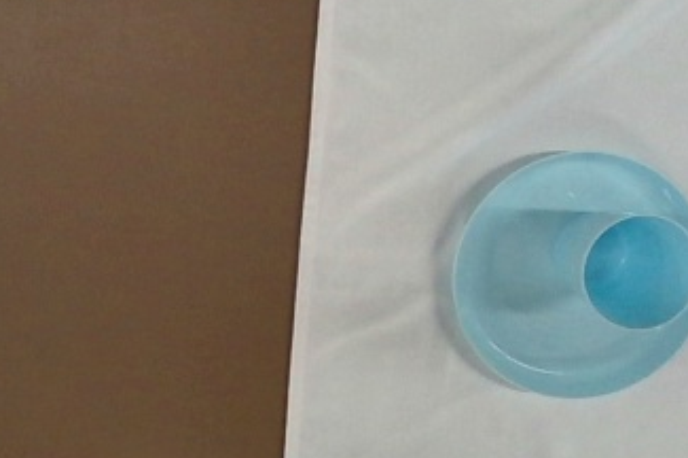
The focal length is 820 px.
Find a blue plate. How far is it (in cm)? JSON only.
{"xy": [557, 348], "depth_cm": 62.0}
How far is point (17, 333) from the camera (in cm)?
63.9
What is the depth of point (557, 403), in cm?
63.1
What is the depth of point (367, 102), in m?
0.601
